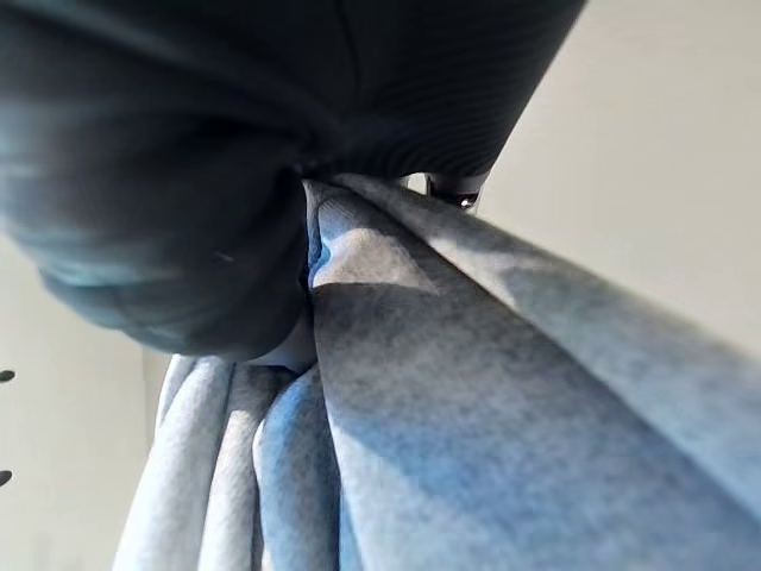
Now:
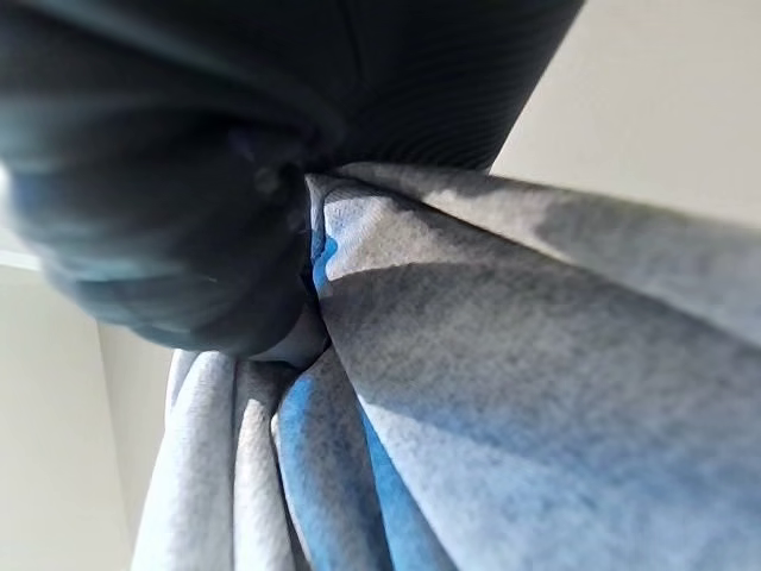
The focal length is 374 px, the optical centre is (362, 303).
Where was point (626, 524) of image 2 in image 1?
out of view
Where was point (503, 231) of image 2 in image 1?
moved
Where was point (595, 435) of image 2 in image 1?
moved
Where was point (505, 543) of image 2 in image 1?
out of view
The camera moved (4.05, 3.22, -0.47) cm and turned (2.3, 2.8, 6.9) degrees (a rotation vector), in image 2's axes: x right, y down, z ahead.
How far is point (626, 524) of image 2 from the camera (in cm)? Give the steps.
Match in image 1: out of view, so can't triangulate
Depth: about 6.7 cm
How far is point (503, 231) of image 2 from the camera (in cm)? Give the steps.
Match in image 1: it moved, so can't triangulate
Depth: about 7.5 cm
